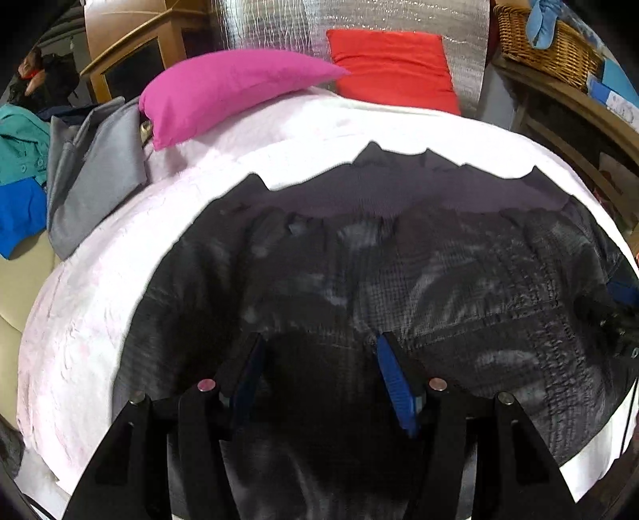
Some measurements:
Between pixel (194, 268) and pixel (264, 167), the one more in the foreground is pixel (194, 268).
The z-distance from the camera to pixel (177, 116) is 0.280 meters.
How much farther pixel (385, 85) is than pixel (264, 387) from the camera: 0.423 meters.
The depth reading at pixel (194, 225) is 0.181 meters.
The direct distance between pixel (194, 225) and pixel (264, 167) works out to 0.187 meters.
